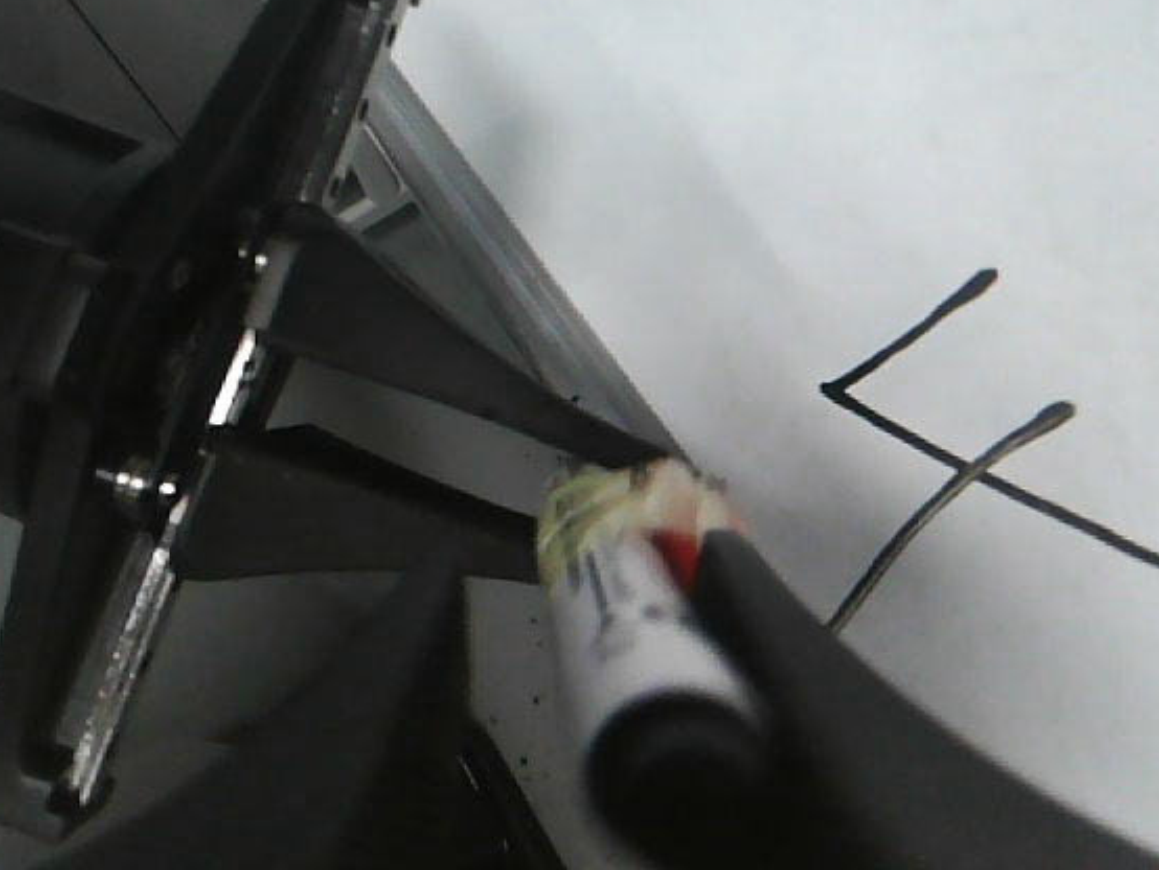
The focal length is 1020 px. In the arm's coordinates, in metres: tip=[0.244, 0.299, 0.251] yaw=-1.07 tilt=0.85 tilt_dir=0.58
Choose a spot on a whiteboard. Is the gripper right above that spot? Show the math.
Whiteboard: pixel (766, 101)
Going straight down, the gripper lands at: (587, 624)
Offset right in the picture ≈ 0.038 m
Offset up in the picture ≈ 0.126 m
Picture right, in the arm's axes = (cos(yaw), sin(yaw)) = (cos(-1.07), sin(-1.07)) = (0.480, -0.877)
Picture up, in the arm's axes = (-sin(yaw), cos(yaw)) = (0.877, 0.480)
Move = offset right · picture right + offset up · picture up = 0.038 · (0.480, -0.877) + 0.126 · (0.877, 0.480) = (0.129, 0.027) m
Target = tip + move = (0.244, 0.299) + (0.129, 0.027) = (0.373, 0.326) m
Length of the move = √(0.129² + 0.027²) = 0.132 m
Lined up (within 0.02 m)? 0.132 ≥ 0.02, so no
